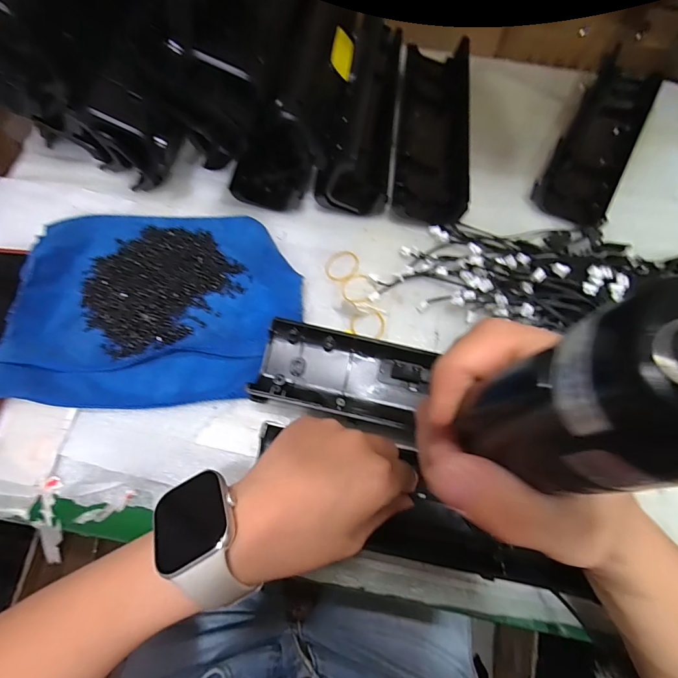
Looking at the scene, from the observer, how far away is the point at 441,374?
0.448ft

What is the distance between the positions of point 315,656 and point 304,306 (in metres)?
0.333

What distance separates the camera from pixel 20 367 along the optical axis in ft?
0.977

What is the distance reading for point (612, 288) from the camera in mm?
314

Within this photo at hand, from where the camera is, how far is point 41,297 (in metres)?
0.322

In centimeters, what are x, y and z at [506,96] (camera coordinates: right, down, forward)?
(20.0, -28.9, 46.4)

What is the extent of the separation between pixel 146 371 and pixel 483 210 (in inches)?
13.29

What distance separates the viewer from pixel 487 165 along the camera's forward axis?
0.402m

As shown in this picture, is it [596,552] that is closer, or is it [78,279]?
[596,552]

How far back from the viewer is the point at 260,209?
0.386 m

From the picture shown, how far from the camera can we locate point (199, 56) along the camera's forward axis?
0.269 meters

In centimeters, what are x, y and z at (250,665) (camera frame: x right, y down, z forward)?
(-8.2, 30.1, 35.9)

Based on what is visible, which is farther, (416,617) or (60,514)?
(416,617)

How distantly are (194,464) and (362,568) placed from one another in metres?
0.142

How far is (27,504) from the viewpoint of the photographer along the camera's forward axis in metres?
0.284

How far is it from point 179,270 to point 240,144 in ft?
0.389

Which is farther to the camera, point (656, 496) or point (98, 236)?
point (98, 236)

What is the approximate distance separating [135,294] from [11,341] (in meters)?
0.096

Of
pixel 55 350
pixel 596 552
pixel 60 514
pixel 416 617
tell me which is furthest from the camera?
pixel 416 617

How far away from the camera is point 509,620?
268mm

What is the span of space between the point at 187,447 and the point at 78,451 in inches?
3.25

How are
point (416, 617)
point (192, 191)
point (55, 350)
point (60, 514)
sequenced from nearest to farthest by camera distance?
point (60, 514) < point (55, 350) < point (192, 191) < point (416, 617)

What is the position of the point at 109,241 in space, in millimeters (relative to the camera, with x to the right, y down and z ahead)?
(-210, -90, 357)
